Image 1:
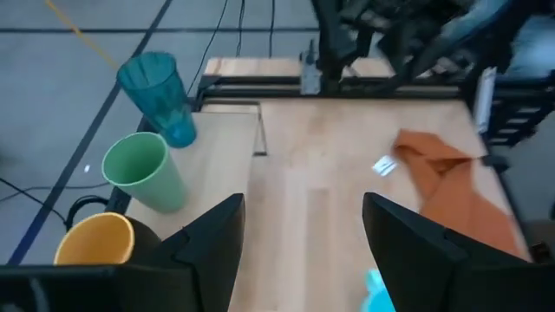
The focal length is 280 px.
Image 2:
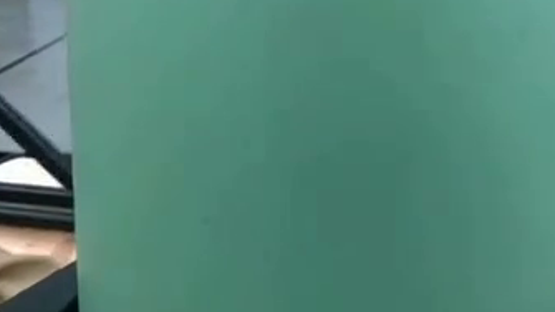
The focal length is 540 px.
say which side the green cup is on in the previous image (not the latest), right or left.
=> Left
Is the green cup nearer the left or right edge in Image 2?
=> Right
